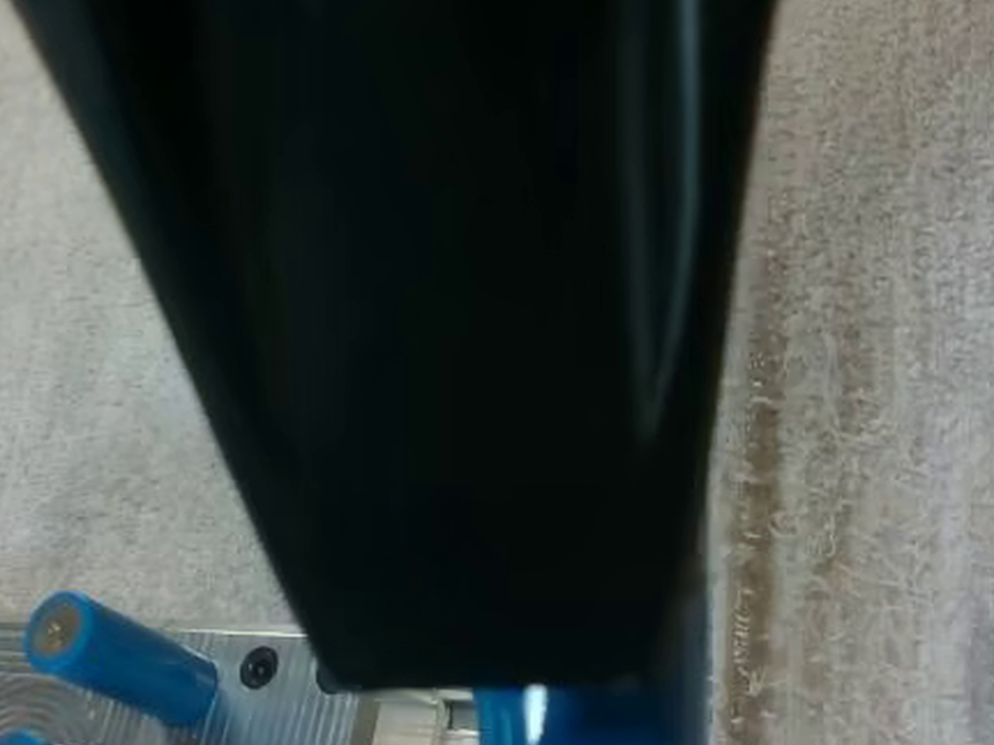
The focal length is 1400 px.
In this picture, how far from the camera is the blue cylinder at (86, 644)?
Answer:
29.3 cm
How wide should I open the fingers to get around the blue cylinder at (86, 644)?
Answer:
1.7 cm
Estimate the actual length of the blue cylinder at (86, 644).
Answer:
4.7 cm
